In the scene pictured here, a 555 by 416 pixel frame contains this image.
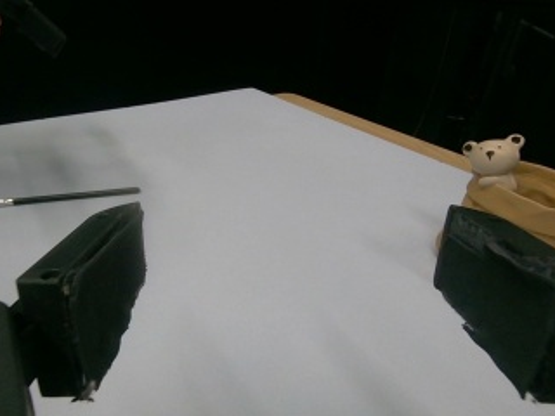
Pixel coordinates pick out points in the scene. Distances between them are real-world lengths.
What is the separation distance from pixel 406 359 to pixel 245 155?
11.93 inches

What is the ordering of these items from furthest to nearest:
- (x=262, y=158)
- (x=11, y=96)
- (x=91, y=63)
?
(x=91, y=63), (x=11, y=96), (x=262, y=158)

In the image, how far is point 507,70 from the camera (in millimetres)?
1451

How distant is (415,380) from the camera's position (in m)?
0.216

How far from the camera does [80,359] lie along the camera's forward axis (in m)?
0.068

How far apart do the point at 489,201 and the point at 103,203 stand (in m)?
0.319

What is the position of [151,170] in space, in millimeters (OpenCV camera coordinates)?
(-140, -41, 410)

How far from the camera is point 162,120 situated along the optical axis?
0.549 meters

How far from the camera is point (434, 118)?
161.1 centimetres

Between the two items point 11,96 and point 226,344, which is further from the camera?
point 11,96

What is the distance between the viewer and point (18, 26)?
32.3cm

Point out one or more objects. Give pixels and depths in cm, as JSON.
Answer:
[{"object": "tan pot", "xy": [548, 208], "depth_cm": 23.8}, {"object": "brush", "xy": [54, 198], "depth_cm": 34.6}, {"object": "small white bear", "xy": [495, 160], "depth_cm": 25.3}]

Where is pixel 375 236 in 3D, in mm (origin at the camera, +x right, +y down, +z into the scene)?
(84, 25, 332)

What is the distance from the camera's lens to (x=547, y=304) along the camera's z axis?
0.206ft

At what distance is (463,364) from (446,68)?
1.484 meters

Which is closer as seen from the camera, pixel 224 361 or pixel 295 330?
pixel 224 361

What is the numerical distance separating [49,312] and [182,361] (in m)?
0.166

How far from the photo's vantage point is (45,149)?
0.438 m
